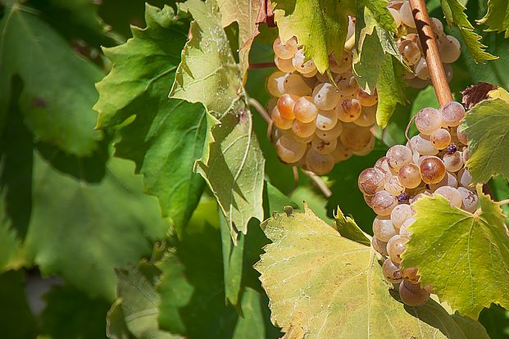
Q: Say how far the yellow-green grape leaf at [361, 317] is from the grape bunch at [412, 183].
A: 8.1cm.
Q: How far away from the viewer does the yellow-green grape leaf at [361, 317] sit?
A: 63.5cm.
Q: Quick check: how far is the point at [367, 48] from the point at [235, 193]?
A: 13.2cm.
